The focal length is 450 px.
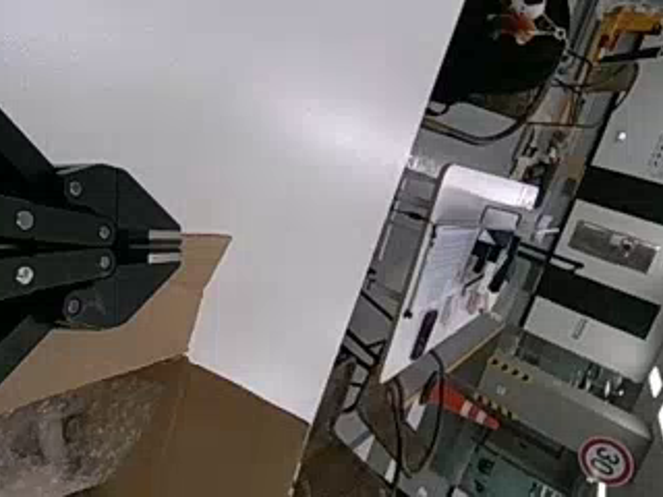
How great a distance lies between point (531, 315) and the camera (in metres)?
7.972

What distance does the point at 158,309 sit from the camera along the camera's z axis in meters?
0.274

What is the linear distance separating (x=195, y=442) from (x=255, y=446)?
0.039 m

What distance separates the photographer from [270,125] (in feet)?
1.163

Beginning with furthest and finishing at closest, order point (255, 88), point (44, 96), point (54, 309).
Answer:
1. point (255, 88)
2. point (44, 96)
3. point (54, 309)

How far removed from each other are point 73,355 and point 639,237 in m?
8.800

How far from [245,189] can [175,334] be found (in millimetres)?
128

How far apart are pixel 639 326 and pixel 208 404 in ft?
29.576

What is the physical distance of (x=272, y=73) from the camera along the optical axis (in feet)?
1.101

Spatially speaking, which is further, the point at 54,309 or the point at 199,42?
the point at 199,42

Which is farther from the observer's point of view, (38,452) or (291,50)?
(291,50)

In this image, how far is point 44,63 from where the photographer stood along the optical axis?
22.7 cm

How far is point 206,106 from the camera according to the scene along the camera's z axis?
30.4cm

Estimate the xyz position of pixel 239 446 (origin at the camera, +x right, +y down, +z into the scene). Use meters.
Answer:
(-0.055, 0.120, 0.274)

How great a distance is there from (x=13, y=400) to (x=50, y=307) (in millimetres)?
107

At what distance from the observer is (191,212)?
1.069ft

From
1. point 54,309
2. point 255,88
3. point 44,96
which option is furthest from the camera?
point 255,88

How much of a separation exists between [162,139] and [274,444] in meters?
0.200

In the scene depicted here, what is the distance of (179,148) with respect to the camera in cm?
30.0

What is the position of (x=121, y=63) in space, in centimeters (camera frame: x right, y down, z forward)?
(-11.5, -10.2, 25.3)

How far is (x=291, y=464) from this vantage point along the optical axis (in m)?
0.267

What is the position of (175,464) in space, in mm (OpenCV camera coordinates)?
(-95, 133, 280)
